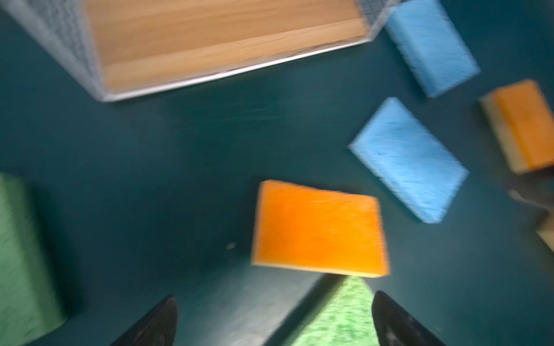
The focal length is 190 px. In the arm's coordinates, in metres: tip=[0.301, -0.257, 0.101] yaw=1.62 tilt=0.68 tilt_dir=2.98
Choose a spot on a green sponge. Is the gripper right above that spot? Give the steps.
Green sponge: pixel (341, 325)
Going straight down, the gripper lands at: (255, 268)
Offset right in the image ≈ 0.074 m
Offset up in the image ≈ -0.044 m
Image right, in the arm's axes = (cos(yaw), sin(yaw)) = (cos(1.62), sin(1.62)) = (-0.049, 0.999)
Image up, in the arm's axes = (-sin(yaw), cos(yaw)) = (-0.999, -0.049)
Move = offset right · image right + offset up · image up = 0.074 · (-0.049, 0.999) + (-0.044) · (-0.999, -0.049) = (0.040, 0.076) m
New position = tip + move = (0.301, -0.257) + (0.040, 0.076) = (0.341, -0.181) m
Length of the move = √(0.040² + 0.076²) = 0.086 m
Lined up (within 0.02 m)? 0.086 ≥ 0.02, so no
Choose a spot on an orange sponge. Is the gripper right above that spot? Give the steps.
Orange sponge: pixel (318, 231)
Going straight down, the gripper lands at: (255, 268)
Offset right in the image ≈ 0.052 m
Offset up in the image ≈ 0.031 m
Image right, in the arm's axes = (cos(yaw), sin(yaw)) = (cos(1.62), sin(1.62)) = (-0.049, 0.999)
Image up, in the arm's axes = (-sin(yaw), cos(yaw)) = (-0.999, -0.049)
Move = offset right · image right + offset up · image up = 0.052 · (-0.049, 0.999) + 0.031 · (-0.999, -0.049) = (-0.034, 0.050) m
New position = tip + move = (0.301, -0.257) + (-0.034, 0.050) = (0.267, -0.207) m
Length of the move = √((-0.034)² + 0.050²) = 0.060 m
Lined up (within 0.02 m)? 0.060 ≥ 0.02, so no
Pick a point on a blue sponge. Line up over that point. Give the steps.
Blue sponge: pixel (395, 146)
Going straight down, the gripper lands at: (255, 268)
Offset right in the image ≈ 0.150 m
Offset up in the image ≈ 0.116 m
Image right, in the arm's axes = (cos(yaw), sin(yaw)) = (cos(1.62), sin(1.62)) = (-0.049, 0.999)
Image up, in the arm's axes = (-sin(yaw), cos(yaw)) = (-0.999, -0.049)
Move = offset right · image right + offset up · image up = 0.150 · (-0.049, 0.999) + 0.116 · (-0.999, -0.049) = (-0.123, 0.144) m
New position = tip + move = (0.301, -0.257) + (-0.123, 0.144) = (0.178, -0.113) m
Length of the move = √((-0.123)² + 0.144²) = 0.189 m
Lined up to begin with (within 0.02 m)? 0.189 ≥ 0.02, so no
